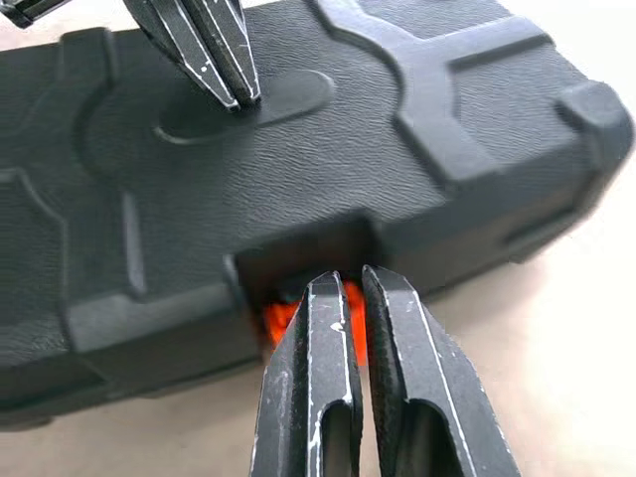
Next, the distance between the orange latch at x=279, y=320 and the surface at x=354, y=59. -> About 9.1 cm
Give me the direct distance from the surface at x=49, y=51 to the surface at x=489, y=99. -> About 15.7 cm
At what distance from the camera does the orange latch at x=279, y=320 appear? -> About 11.2 cm
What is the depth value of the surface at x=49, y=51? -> About 14.5 cm
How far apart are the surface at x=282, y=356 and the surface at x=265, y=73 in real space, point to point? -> About 10.2 cm
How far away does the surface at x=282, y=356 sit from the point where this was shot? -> About 6.7 cm
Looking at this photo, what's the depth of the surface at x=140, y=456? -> About 12.1 cm
